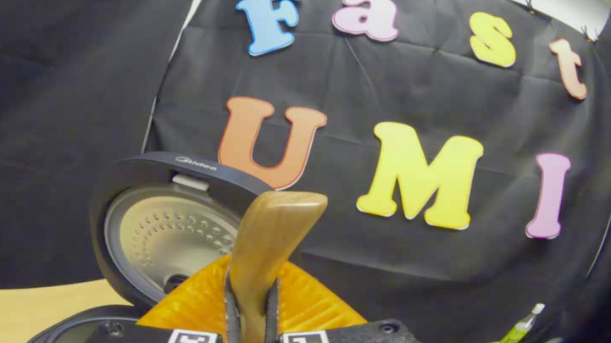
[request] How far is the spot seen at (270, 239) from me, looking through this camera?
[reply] 0.099 m, roughly.
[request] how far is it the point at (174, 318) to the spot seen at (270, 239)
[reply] Best guess: 0.050 m.
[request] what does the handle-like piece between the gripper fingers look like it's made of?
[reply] Wood, by the look of it
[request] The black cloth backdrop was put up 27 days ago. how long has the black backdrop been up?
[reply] The black backdrop has been up for 27 days.
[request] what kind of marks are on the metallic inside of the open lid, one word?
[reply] Dimples
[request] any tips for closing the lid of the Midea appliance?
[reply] Push it down gently from the top edge
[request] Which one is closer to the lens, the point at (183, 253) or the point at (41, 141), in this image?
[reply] Going with the point at (183, 253).
